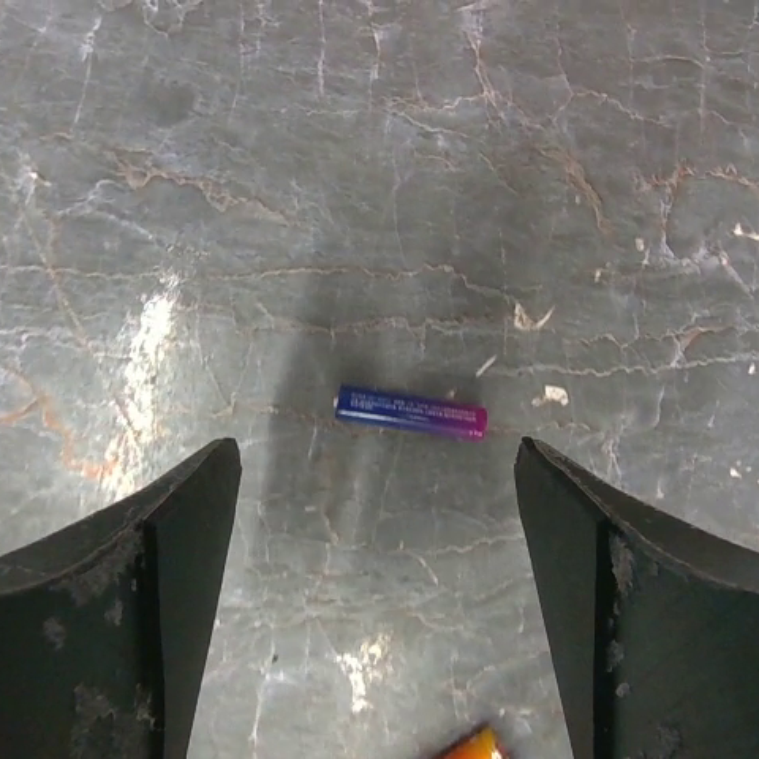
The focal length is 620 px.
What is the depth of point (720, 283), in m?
0.187
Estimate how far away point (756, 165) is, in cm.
18.4
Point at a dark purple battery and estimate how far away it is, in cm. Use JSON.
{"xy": [358, 404], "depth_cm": 17.3}
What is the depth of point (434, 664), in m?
0.191
